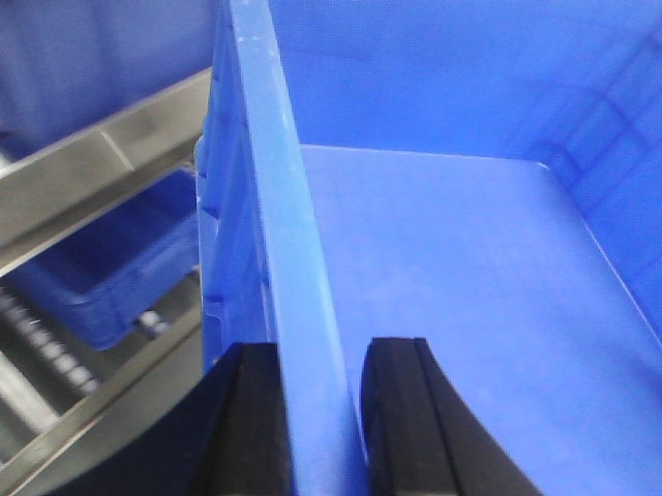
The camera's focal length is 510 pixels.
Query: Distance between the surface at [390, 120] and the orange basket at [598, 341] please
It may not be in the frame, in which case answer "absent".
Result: absent
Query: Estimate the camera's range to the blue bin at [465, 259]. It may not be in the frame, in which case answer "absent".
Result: 14.1 inches
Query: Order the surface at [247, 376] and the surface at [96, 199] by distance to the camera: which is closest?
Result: the surface at [247, 376]
